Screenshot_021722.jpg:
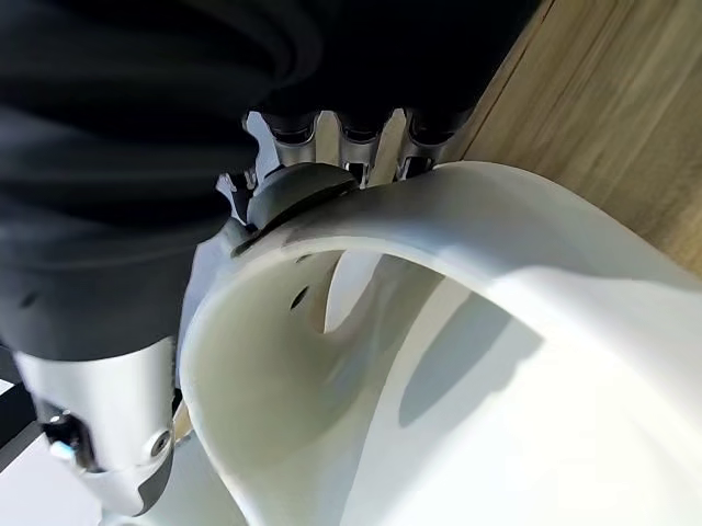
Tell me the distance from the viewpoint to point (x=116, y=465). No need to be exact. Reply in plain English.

Along the camera's viewing axis, point (x=116, y=465) is 7 cm out.

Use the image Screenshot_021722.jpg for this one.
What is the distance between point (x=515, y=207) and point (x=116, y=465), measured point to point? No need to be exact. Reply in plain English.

From point (x=515, y=207) to point (x=116, y=465) it is 11 cm.

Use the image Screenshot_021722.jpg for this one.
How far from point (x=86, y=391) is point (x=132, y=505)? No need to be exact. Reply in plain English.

Between point (x=132, y=505) and point (x=86, y=391), the distance is 4 cm.

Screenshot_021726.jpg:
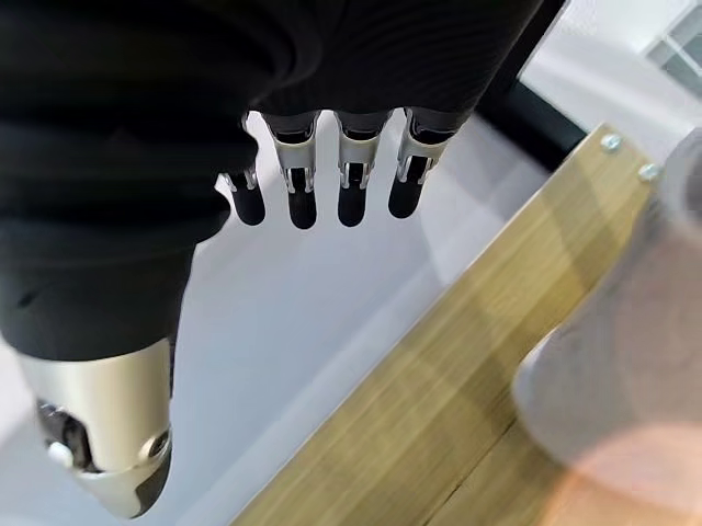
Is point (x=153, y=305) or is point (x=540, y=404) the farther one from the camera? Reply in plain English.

Between point (x=153, y=305) and point (x=540, y=404), the one lying at greater depth is point (x=540, y=404).

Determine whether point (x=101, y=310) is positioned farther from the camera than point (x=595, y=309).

no

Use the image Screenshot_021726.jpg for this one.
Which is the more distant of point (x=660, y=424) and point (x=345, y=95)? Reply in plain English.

Of the two, point (x=660, y=424) and point (x=345, y=95), the farther is point (x=660, y=424).

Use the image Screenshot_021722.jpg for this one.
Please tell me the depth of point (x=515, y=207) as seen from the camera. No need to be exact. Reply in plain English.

From the lens, point (x=515, y=207) is about 9 cm away.

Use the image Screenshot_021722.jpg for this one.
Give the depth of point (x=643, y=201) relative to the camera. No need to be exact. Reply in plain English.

In camera coordinates, point (x=643, y=201) has a depth of 15 cm.

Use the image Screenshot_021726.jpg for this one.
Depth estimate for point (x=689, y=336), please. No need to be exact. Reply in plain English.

From where the picture was taken, point (x=689, y=336) is about 9 cm away.

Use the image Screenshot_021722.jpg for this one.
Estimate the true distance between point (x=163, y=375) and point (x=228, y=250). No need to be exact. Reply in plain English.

The direct distance between point (x=163, y=375) and point (x=228, y=250) works out to 4 cm.

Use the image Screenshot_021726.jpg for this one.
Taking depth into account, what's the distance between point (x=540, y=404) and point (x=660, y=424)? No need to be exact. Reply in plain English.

The actual distance between point (x=540, y=404) and point (x=660, y=424) is close to 5 cm.

